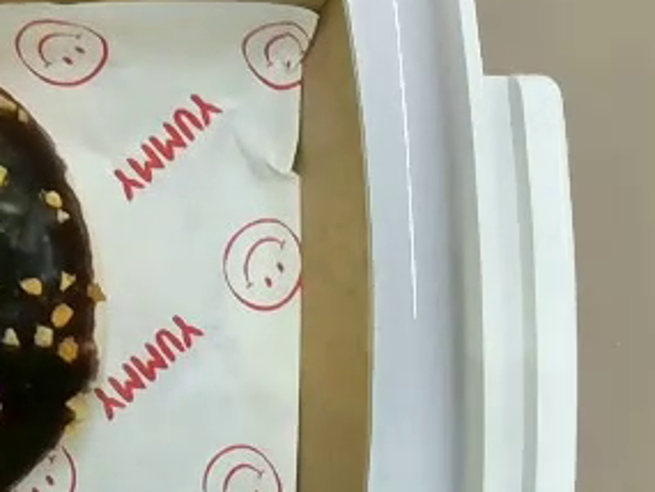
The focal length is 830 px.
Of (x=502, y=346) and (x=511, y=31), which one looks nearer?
(x=502, y=346)

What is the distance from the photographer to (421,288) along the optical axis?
0.541 ft

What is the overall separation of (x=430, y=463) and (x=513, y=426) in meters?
0.02

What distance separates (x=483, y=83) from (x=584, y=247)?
5.0cm

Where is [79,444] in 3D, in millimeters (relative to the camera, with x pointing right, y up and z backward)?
(-47, -38, -152)

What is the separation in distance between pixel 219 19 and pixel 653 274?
116 mm

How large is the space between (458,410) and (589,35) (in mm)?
95

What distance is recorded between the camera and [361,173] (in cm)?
14.4

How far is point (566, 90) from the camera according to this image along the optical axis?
7.45 inches

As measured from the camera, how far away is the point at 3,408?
0.13m

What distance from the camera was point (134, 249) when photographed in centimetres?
15.5

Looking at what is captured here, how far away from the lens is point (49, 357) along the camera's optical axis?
0.13m

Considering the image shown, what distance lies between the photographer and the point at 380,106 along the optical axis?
0.17 m

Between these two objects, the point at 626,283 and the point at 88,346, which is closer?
the point at 88,346

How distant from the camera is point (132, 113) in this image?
0.15 metres

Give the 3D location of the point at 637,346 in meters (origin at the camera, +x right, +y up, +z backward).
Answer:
(0.075, -0.022, -0.189)

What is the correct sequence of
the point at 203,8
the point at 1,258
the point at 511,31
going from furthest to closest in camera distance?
the point at 511,31 > the point at 203,8 > the point at 1,258

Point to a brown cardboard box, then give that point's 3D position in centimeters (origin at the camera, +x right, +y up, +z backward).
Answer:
(336, 323), at (0.2, -1.4, -15.1)
